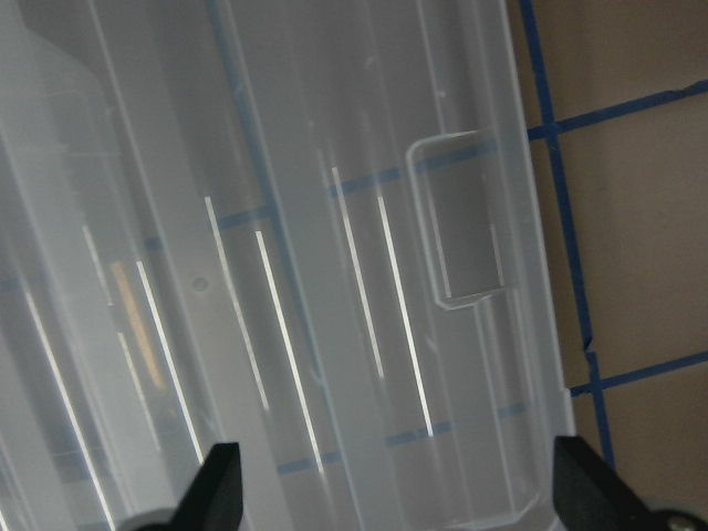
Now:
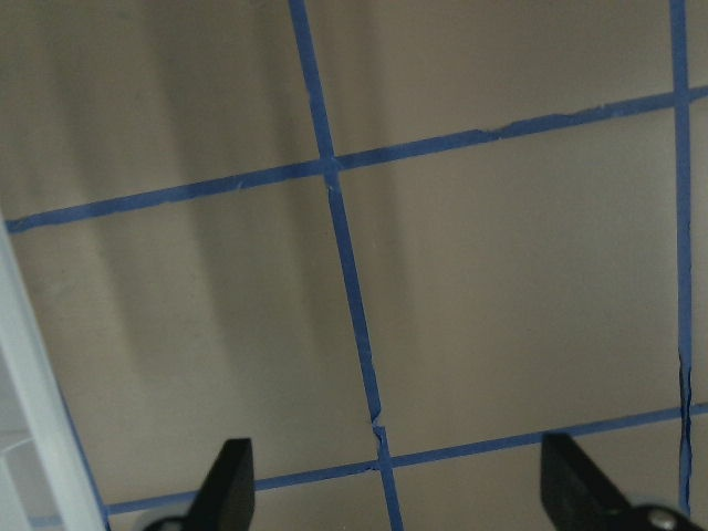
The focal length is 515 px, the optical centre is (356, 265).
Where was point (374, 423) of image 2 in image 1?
[587, 349]
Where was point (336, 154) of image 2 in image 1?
[556, 119]
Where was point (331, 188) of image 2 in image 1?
[552, 148]
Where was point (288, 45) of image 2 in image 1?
[518, 36]
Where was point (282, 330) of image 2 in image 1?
[510, 272]
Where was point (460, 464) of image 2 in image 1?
[660, 381]
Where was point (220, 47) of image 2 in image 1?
[465, 42]
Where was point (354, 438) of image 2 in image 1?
[570, 365]
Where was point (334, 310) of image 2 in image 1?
[554, 252]
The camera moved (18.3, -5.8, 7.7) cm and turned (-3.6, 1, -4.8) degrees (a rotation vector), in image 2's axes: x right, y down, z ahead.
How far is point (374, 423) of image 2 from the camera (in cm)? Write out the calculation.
Match in image 1: (587, 349)
Lens distortion: small
Without the rotation = (587, 349) rotated by (3.6, -1, 4.8) degrees = (568, 334)
Parallax in x = 568 − 374 = 194 px
Pixels from centre = 568 − 356 = 212 px
Depth = (focal length × move right − pixels from centre × move ahead) / parallax = (515 × 18.3 − 212 × 7.7) / 194 = (9424.5 − 1632.4) / 194 = 7792.1 / 194 = 40.2 cm
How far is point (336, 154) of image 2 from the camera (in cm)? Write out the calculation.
Match in image 1: (556, 119)
Lens distortion: small
Without the rotation = (556, 119) rotated by (3.6, -1, 4.8) degrees = (562, 102)
Parallax in x = 562 − 336 = 226 px
Pixels from centre = 562 − 356 = 206 px
Depth = (focal length × move right − pixels from centre × move ahead) / parallax = (515 × 18.3 − 206 × 7.7) / 226 = (9424.5 − 1586.2) / 226 = 7838.3 / 226 = 34.7 cm
